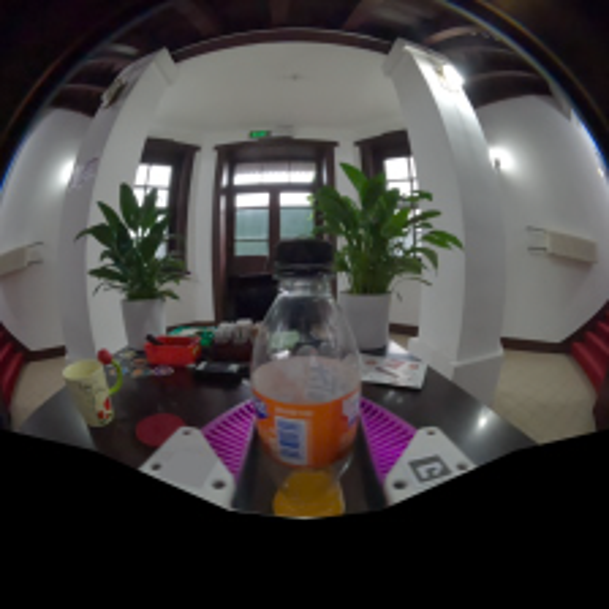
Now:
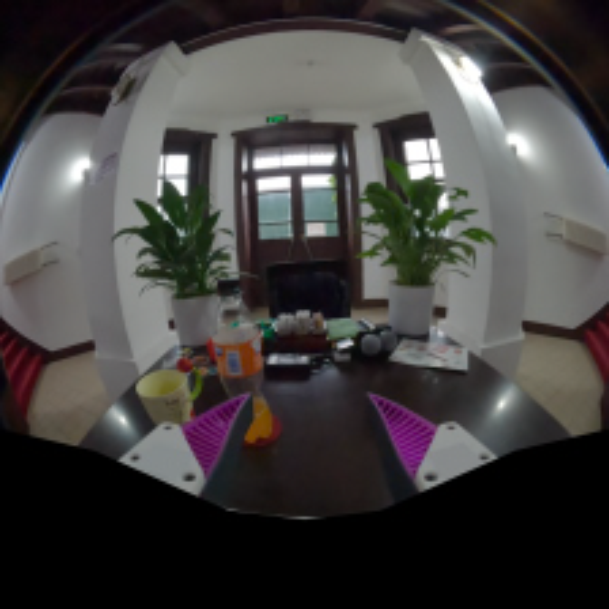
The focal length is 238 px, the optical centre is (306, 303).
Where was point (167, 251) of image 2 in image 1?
[118, 252]
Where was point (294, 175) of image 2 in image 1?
[273, 192]
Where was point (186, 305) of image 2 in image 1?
[132, 308]
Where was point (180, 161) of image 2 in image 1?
[163, 172]
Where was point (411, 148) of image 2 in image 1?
[392, 166]
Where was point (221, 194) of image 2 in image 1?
[199, 208]
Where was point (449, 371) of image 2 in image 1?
[399, 387]
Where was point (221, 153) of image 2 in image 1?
[203, 166]
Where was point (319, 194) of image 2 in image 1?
[297, 212]
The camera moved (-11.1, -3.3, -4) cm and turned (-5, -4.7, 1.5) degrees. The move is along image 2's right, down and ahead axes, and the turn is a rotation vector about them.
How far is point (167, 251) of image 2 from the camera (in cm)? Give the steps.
Match in image 1: (118, 252)
Lens distortion: too large to triangulate
Depth by eye ≈ 56.2 cm
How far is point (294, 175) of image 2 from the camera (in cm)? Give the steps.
Match in image 1: (273, 192)
Lens distortion: too large to triangulate
Depth by eye ≈ 347.1 cm
